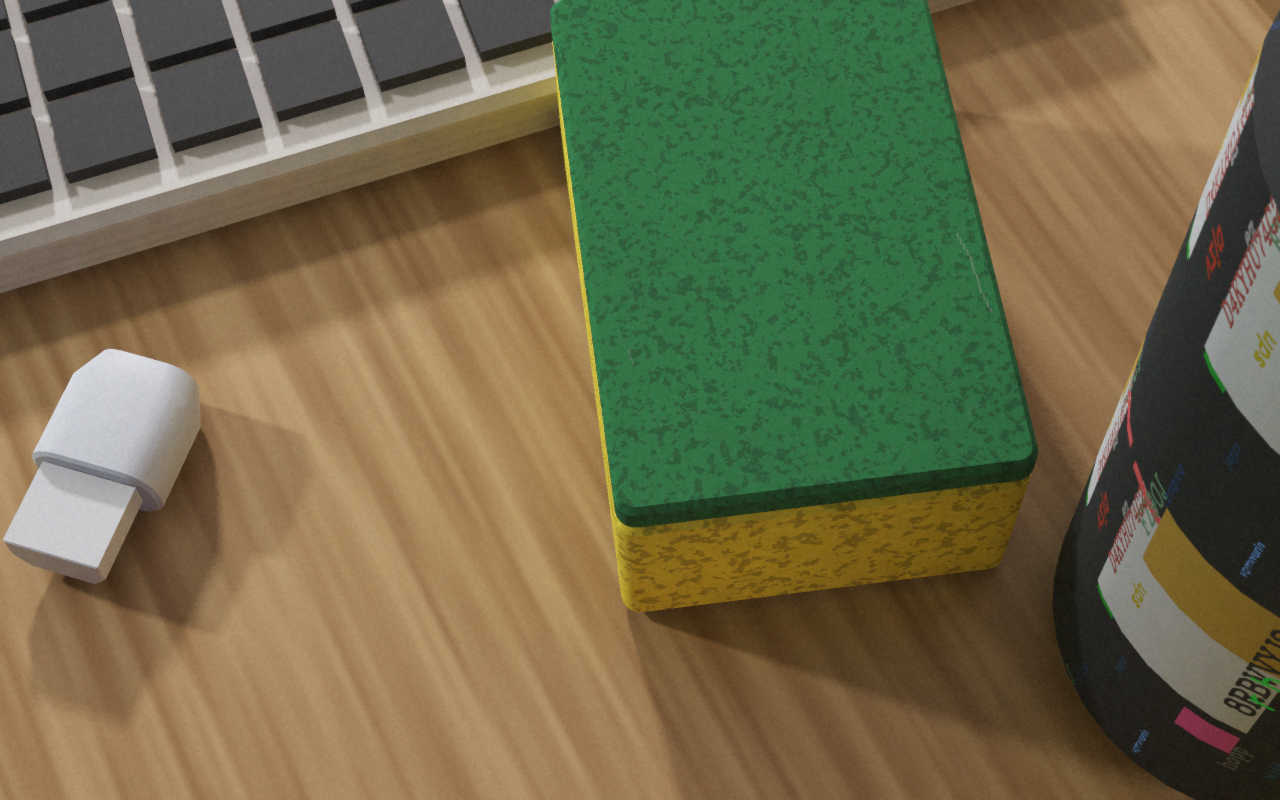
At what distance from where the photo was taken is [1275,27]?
8.22 inches

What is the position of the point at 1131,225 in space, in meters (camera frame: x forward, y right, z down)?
(0.357, 0.088, -0.031)

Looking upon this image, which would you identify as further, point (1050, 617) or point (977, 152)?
point (977, 152)

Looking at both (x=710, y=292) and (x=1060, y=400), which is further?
(x=1060, y=400)

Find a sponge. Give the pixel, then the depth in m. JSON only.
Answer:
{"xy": [785, 298], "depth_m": 0.305}

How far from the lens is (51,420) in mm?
329

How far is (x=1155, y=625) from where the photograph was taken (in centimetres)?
27.0

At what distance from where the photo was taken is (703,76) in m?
0.325

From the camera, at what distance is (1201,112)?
36.8cm

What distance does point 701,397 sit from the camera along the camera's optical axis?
0.297 meters

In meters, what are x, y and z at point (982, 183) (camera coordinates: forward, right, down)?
(0.362, 0.062, -0.039)

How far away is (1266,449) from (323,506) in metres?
0.167

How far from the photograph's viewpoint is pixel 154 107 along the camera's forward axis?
14.05 inches

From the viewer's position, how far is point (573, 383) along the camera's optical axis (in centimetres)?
34.4

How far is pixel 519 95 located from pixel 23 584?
0.395 ft

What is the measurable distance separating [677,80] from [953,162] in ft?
0.154

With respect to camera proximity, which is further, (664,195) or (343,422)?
(343,422)

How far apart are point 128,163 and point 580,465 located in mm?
97
